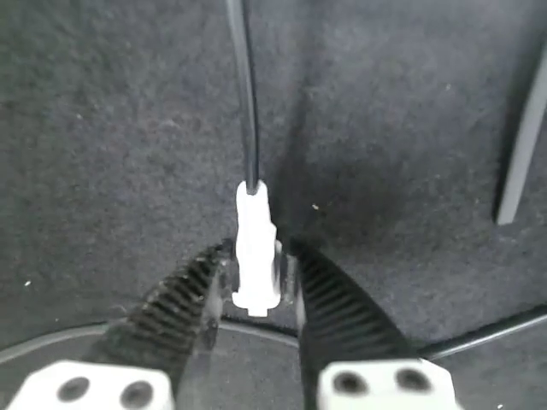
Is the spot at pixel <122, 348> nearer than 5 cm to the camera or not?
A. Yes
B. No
B
